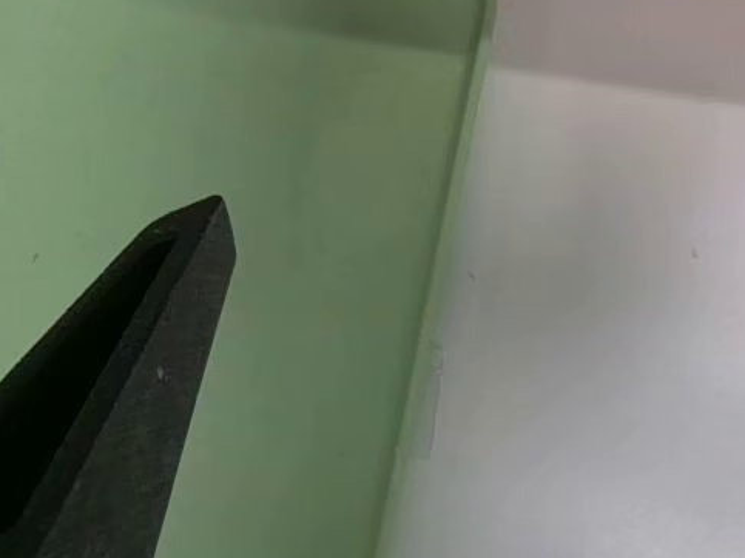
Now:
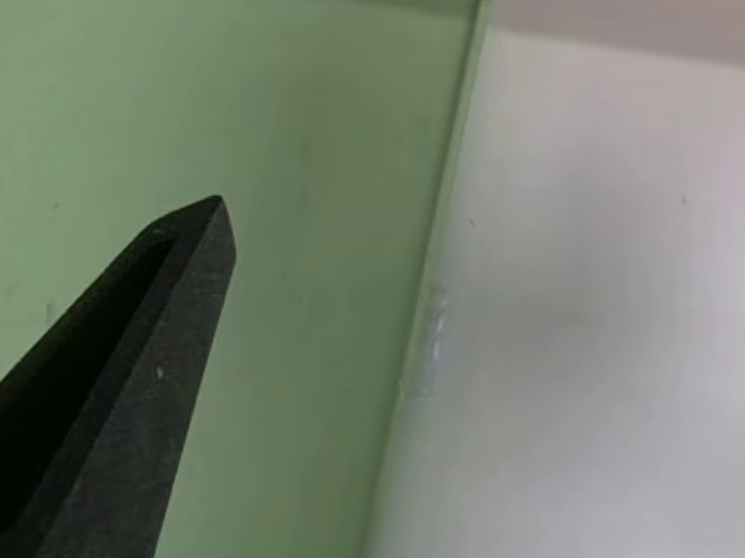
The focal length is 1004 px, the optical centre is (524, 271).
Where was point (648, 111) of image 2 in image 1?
[657, 155]
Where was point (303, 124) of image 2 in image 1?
[293, 170]
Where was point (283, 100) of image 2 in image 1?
[271, 145]
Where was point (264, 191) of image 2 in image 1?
[253, 243]
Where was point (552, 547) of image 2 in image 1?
out of view
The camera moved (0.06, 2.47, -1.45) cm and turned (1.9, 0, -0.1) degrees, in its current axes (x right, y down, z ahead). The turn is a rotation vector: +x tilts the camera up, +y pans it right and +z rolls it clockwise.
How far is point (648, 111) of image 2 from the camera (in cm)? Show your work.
Match in image 1: (657, 155)
Lens distortion: small
Corrected for the turn = (657, 155) rotated by (-1.9, 0, 0.1) degrees = (657, 189)
Parallax in y = 189 - 111 = 78 px
Pixels from centre = 189 - 271 = -82 px
Depth = (focal length * move down - pixels from centre * move ahead) / parallax = (1004 * 2.47 - (-82) * (-1.45)) / 78 = (2479.88 - 118.9) / 78 = 2360.98 / 78 = 30.3 cm
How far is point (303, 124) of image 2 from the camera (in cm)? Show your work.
Match in image 1: (293, 170)
Lens distortion: small
Corrected for the turn = (293, 170) rotated by (-1.9, 0, 0.1) degrees = (294, 203)
Parallax in y = 203 - 124 = 79 px
Pixels from centre = 203 - 271 = -68 px
Depth = (focal length * move down - pixels from centre * move ahead) / parallax = (1004 * 2.47 - (-68) * (-1.45)) / 79 = (2479.88 - 98.6) / 79 = 2381.28 / 79 = 30.1 cm
